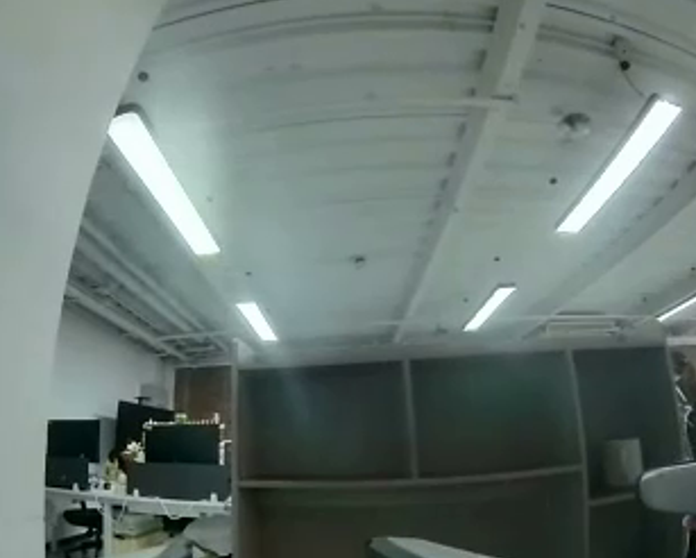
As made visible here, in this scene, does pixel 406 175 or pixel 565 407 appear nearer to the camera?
pixel 565 407

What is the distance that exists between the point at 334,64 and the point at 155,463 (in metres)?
2.641

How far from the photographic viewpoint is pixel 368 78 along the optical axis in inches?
71.09

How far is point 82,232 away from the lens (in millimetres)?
2199

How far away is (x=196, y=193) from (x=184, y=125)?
23.13 inches

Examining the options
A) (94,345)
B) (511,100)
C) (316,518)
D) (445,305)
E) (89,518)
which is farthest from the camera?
(445,305)

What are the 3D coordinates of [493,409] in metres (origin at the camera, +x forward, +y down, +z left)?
(0.617, 0.236, -0.287)

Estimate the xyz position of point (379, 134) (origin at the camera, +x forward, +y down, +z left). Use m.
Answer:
(2.152, -0.882, -0.205)

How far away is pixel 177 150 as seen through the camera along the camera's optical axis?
6.541 ft

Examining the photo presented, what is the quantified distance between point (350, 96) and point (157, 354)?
4.211 m

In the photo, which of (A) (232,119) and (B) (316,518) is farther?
(A) (232,119)

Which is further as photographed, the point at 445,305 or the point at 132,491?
the point at 445,305

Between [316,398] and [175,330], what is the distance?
4096mm

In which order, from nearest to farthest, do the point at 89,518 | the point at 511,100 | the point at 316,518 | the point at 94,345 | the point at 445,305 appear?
the point at 316,518
the point at 511,100
the point at 89,518
the point at 94,345
the point at 445,305

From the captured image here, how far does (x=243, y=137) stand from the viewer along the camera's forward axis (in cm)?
202.3

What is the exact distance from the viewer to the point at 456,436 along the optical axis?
599mm

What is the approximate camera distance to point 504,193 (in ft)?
8.680

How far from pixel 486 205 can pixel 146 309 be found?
361.4 cm

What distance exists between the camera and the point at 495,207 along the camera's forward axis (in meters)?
2.789

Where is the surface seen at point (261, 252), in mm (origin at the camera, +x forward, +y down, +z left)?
(3106, -255, 771)

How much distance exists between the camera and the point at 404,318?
170.99 inches

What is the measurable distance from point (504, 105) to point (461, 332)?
3392 millimetres

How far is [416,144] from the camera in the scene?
223.1 cm
